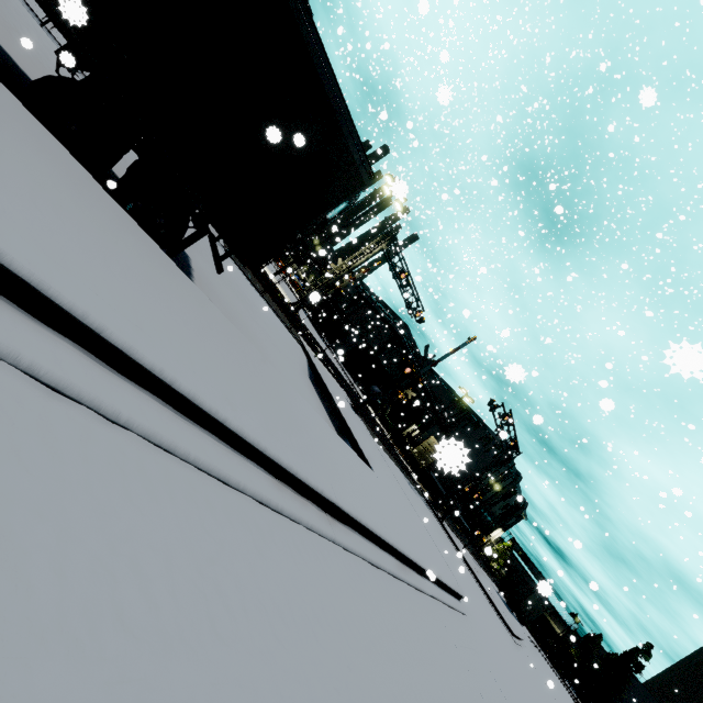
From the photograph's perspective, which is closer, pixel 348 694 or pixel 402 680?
pixel 348 694

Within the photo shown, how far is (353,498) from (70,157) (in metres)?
5.95

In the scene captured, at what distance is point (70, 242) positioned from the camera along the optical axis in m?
2.74

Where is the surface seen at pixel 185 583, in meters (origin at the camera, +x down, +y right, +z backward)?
(1.36, -0.97, -2.05)

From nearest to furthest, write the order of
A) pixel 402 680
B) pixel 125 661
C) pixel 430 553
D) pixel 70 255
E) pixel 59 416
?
pixel 125 661
pixel 59 416
pixel 70 255
pixel 402 680
pixel 430 553

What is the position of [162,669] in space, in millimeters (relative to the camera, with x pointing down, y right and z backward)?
(1481, -882, -1637)

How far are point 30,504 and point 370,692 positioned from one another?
3241mm

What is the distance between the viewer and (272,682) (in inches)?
87.3

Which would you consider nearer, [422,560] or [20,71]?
[20,71]

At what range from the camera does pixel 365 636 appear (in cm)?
373

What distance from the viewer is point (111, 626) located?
5.12 ft

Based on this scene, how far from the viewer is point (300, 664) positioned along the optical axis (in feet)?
8.32

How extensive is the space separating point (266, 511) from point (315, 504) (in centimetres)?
129

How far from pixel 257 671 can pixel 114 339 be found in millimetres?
2316

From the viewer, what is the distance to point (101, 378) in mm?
2387

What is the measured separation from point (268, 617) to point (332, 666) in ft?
2.89

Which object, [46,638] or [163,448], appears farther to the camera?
[163,448]

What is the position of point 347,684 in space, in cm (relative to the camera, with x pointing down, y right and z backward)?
(276, -3, -291)

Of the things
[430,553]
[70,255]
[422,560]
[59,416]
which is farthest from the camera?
[430,553]

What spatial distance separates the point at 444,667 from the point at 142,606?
6.01 metres

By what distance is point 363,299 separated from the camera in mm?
55781

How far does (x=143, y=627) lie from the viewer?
1686 mm

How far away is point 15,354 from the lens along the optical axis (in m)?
1.90
